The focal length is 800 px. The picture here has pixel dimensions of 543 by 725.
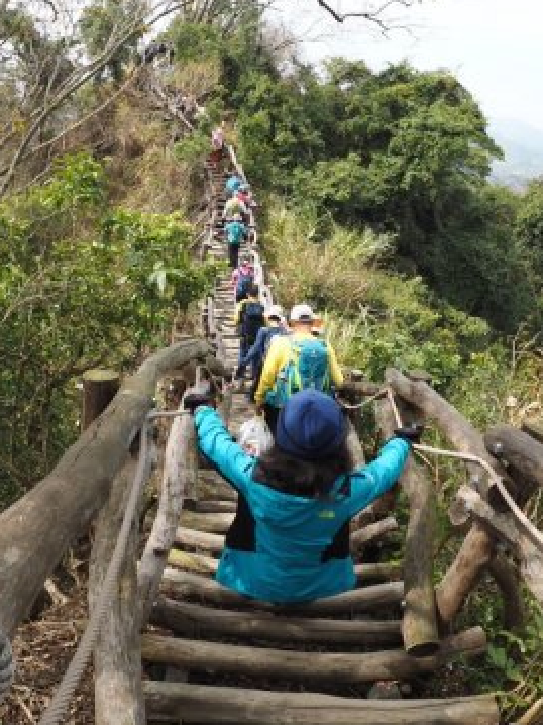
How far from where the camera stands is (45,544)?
6.78ft

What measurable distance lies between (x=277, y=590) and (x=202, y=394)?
0.96m

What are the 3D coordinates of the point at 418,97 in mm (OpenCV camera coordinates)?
(3720, -6686, 19739)

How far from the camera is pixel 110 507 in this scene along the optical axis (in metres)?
3.18

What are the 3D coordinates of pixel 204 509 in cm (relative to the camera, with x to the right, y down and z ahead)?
(-43, 96, 536)

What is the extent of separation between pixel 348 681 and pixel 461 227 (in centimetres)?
1815

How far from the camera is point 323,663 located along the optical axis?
3427 millimetres

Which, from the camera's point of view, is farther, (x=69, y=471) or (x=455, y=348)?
(x=455, y=348)

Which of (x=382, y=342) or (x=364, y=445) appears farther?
(x=382, y=342)

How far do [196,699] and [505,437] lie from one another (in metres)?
1.61

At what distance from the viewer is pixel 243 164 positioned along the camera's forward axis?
61.6 ft

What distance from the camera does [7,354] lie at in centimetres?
481

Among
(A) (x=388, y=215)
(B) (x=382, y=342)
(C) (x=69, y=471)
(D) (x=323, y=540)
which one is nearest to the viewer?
(C) (x=69, y=471)

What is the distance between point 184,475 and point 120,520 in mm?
1060

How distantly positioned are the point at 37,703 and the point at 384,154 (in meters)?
17.2

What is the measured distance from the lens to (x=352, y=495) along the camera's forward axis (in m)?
3.34

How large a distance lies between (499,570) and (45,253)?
152 inches

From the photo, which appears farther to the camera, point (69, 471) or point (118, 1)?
point (118, 1)

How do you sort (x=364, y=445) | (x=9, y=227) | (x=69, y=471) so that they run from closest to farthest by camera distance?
(x=69, y=471)
(x=9, y=227)
(x=364, y=445)

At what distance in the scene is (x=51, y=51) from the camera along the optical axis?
14.6 feet

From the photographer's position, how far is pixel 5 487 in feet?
15.2

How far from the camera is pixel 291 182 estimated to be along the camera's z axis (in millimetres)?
18960

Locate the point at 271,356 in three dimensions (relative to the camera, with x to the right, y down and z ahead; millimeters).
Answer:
(2, -46, 5268)
